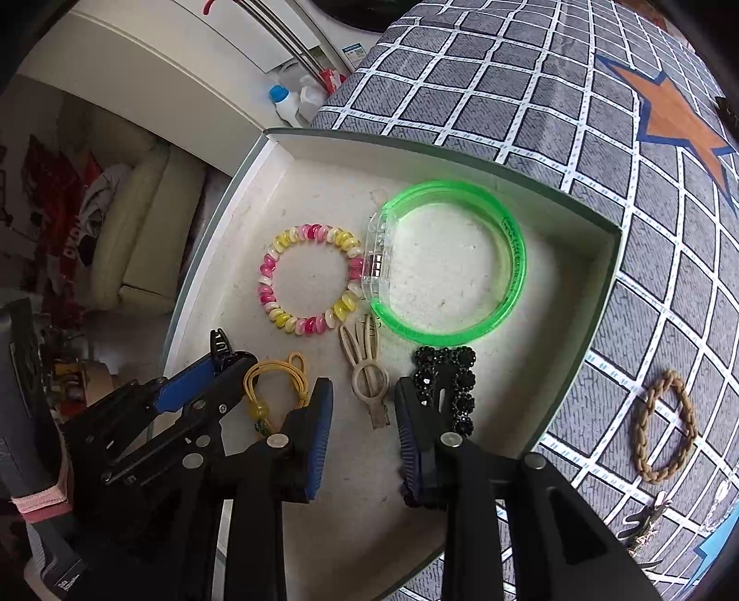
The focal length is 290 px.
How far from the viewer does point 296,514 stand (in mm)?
146

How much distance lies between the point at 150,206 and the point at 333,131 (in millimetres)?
995

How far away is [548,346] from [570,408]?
0.107 feet

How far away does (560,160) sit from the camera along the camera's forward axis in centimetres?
11.0

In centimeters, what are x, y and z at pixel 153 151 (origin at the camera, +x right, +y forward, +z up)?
(-77.7, 70.7, 61.0)

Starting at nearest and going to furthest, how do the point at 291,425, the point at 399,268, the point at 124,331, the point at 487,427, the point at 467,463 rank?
1. the point at 467,463
2. the point at 291,425
3. the point at 487,427
4. the point at 399,268
5. the point at 124,331

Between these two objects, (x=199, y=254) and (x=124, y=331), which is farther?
(x=124, y=331)

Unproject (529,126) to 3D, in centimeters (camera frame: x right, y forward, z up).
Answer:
(9.8, 11.8, 11.1)

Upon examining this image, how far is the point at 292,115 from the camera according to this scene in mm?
769

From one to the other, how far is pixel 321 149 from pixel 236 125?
0.776 m

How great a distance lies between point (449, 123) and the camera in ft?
0.463

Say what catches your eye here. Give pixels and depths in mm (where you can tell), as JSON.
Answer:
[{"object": "grey checked cloth", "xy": [554, 115], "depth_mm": 110}, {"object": "rabbit clip", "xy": [366, 378], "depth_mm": 136}, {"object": "beaded clip", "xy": [453, 375], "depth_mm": 117}, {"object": "braided brown hair tie", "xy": [665, 425]}]

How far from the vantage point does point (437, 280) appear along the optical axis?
12.9cm

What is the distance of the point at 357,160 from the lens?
0.142m

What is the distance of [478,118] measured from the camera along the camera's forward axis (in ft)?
0.435

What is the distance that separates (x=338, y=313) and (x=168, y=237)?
1061mm

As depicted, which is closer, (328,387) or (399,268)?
(328,387)

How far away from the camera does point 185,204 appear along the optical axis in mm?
925
